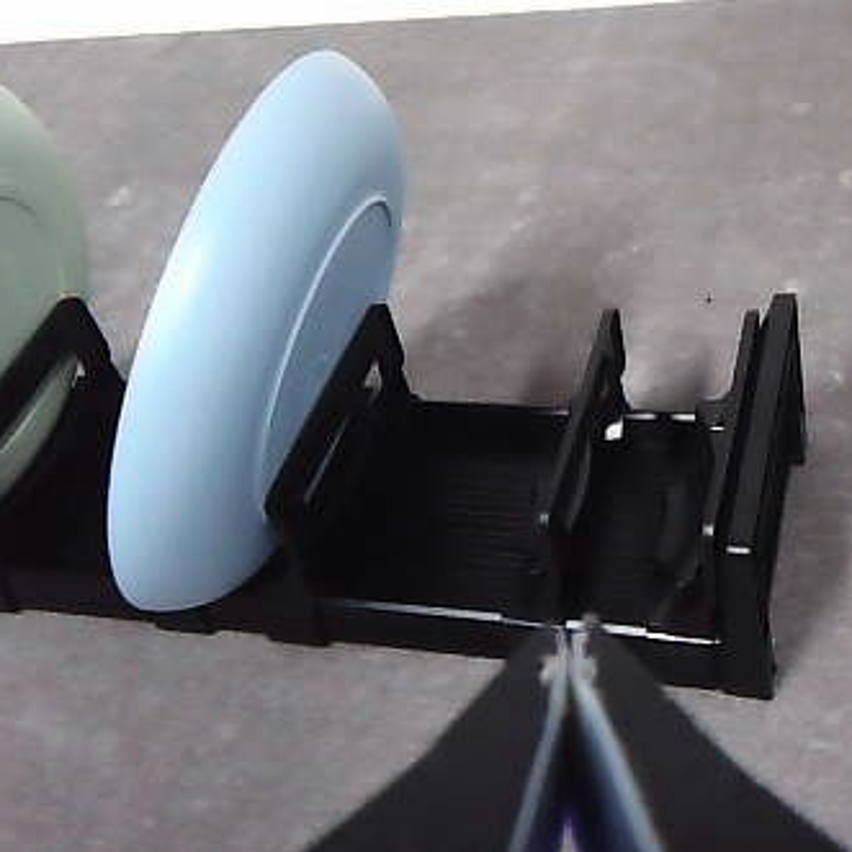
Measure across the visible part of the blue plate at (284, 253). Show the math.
Physical size ≈ 18.4 cm
Edges: (132, 601), (367, 77)
Size in the image = √((367 - 132)² + (601 - 77)²) = 574 px
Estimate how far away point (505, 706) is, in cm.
10.5
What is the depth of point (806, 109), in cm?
63.8
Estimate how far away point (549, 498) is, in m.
0.368
